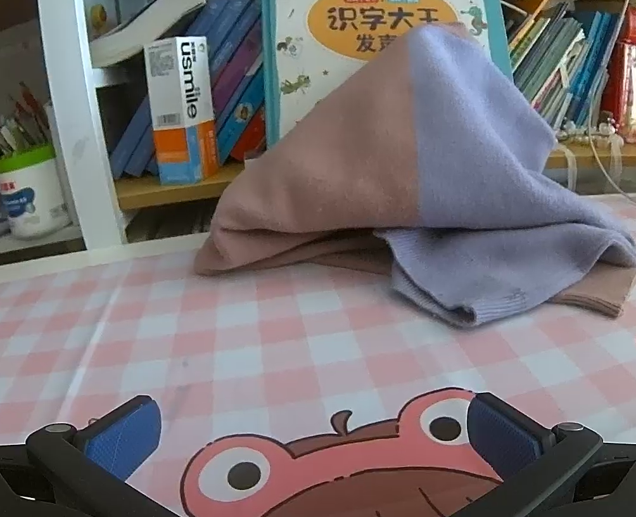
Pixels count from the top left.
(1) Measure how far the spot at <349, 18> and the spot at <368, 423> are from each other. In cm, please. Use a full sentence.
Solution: The segment joining the spot at <349, 18> and the spot at <368, 423> has a length of 38.0 cm.
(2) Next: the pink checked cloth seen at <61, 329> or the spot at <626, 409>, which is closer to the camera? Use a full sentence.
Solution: In the comparison between the pink checked cloth seen at <61, 329> and the spot at <626, 409>, the closer to the camera is the spot at <626, 409>.
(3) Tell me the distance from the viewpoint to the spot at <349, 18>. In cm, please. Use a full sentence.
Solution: In this image, the depth of the spot at <349, 18> is roughly 41.9 cm.
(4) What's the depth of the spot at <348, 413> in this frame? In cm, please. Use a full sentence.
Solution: From where the picture was taken, the spot at <348, 413> is about 19.5 cm away.
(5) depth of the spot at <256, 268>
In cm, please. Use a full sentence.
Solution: Measured from the camera, the spot at <256, 268> is 34.3 cm away.
